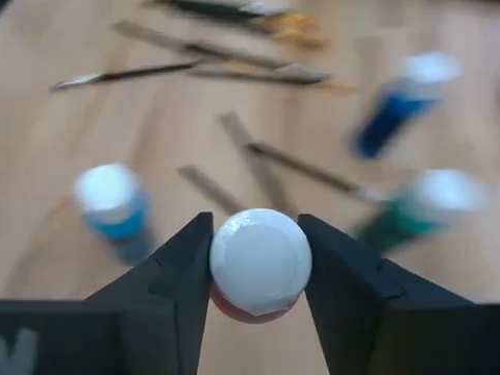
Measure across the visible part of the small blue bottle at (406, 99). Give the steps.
Actual size ≈ 10.3 cm
Edges: (362, 157), (442, 54)
Size in the image = √((442 − 362)² + (157 − 54)²) = 130 px
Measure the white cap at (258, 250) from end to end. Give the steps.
Actual size ≈ 2.6 cm
Edges: (249, 211), (273, 312)
Size in the image = √((273 − 249)² + (312 − 211)²) = 104 px
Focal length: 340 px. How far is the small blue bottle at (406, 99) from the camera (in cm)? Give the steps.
Depth = focal length × actual size ÷ size in the image = 340 × 10.3 ÷ 130 = 26.9 cm
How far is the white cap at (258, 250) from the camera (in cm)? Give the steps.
Depth = focal length × actual size ÷ size in the image = 340 × 2.6 ÷ 104 = 8.5 cm
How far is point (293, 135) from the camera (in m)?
0.320
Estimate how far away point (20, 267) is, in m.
0.244
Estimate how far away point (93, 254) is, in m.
0.253
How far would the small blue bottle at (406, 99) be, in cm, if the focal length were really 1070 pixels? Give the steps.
Depth = focal length × actual size ÷ size in the image = 1070 × 10.3 ÷ 130 = 84.8 cm
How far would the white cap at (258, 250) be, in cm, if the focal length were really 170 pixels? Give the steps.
Depth = focal length × actual size ÷ size in the image = 170 × 2.6 ÷ 104 = 4.2 cm
